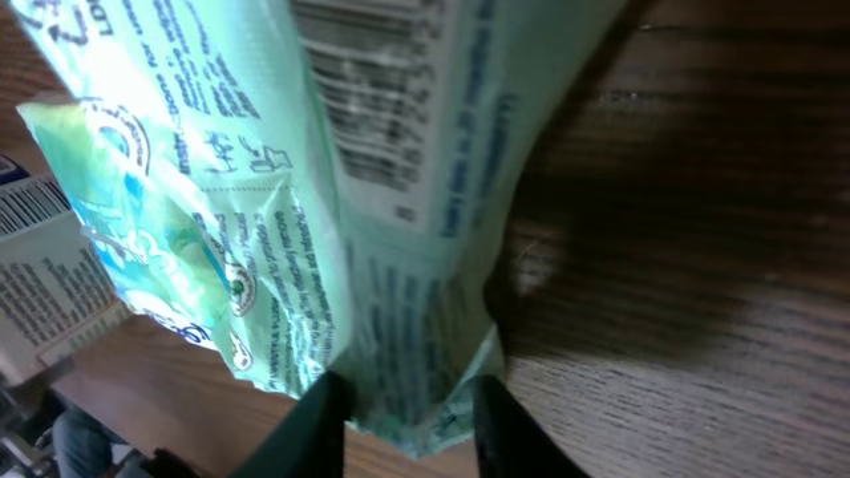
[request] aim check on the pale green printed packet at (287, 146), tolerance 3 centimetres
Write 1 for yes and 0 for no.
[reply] 0
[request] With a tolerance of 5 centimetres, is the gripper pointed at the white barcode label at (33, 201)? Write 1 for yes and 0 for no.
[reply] 0
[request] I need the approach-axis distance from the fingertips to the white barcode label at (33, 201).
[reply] 4.3 centimetres
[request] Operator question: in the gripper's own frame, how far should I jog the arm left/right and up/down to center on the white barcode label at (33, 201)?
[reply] 11.2 centimetres left, 3.0 centimetres up
